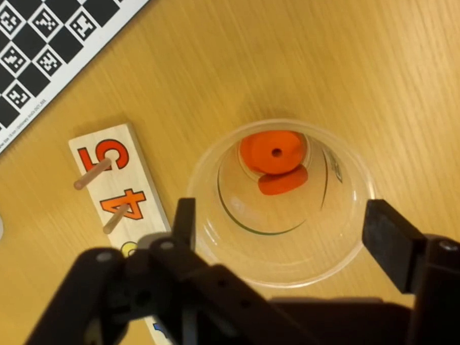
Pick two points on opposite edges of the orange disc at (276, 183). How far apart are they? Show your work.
Physical span ≈ 3.8 cm
Edge pixels: (259, 188), (307, 175)
Span in the image = sqrt((307 - 259)^2 + (188 - 175)^2) = 50 px
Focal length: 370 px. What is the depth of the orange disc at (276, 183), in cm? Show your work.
Depth = focal length * physical span / span in the image = 370 * 3.8 / 50 = 28.1 cm
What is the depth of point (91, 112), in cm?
30.2
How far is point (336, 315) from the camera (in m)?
0.091
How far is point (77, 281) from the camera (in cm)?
10.0
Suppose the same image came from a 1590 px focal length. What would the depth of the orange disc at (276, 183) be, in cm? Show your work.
Depth = focal length * physical span / span in the image = 1590 * 3.8 / 50 = 120.8 cm
